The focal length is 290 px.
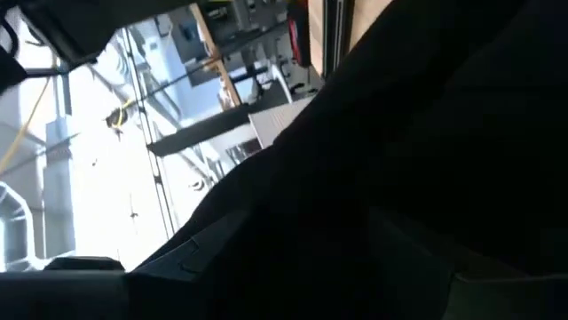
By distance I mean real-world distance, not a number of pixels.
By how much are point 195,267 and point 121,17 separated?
395 millimetres

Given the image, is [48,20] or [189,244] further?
[48,20]

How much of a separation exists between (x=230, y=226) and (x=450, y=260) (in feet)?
0.174

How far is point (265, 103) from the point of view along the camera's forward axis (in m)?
2.003

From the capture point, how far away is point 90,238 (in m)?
3.179

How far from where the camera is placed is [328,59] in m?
0.598

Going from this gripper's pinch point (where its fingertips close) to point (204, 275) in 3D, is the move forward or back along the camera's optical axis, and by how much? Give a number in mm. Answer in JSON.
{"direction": "back", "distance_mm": 55}

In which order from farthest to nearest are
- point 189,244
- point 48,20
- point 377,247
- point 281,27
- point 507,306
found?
point 281,27 → point 48,20 → point 377,247 → point 189,244 → point 507,306

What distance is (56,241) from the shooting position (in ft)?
9.728

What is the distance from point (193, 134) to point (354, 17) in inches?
64.13

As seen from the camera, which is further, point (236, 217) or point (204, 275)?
point (236, 217)

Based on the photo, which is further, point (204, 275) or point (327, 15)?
point (327, 15)

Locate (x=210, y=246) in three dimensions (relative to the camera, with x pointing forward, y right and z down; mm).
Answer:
(66, -17, 19)

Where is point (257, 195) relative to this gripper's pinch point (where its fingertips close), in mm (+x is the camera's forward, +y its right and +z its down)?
(-6, -20, -7)

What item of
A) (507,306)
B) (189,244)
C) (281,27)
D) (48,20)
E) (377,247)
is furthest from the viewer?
(281,27)

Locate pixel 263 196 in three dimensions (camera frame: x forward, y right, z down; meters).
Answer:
(0.103, -0.008, 0.012)

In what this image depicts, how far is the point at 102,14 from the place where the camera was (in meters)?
0.336

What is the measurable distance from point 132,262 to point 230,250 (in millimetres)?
4029

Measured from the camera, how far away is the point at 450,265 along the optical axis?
60mm

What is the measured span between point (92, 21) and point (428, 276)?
42.3 centimetres

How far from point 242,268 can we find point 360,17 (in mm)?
472

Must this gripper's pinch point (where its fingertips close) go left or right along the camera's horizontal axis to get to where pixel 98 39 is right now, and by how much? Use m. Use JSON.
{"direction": "left", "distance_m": 0.241}

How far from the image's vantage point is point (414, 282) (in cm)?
7.5

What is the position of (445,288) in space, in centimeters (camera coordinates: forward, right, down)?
(6.2, 3.5, 2.7)

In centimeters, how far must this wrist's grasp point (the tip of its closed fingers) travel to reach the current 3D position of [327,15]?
49.6

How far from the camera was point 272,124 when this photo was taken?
1.311ft

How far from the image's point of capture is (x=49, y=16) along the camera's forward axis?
317 millimetres
